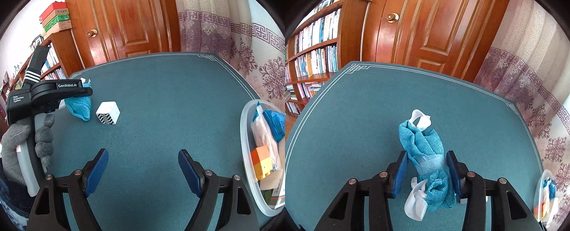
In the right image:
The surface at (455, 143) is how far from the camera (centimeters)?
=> 19.5 cm.
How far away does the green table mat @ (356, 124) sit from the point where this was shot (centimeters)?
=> 16.3 cm.
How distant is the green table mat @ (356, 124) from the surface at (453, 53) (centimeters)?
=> 70.3 cm.
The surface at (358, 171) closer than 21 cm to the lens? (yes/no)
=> Yes.
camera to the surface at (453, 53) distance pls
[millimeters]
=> 598 mm.
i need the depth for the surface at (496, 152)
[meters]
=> 0.208 m.
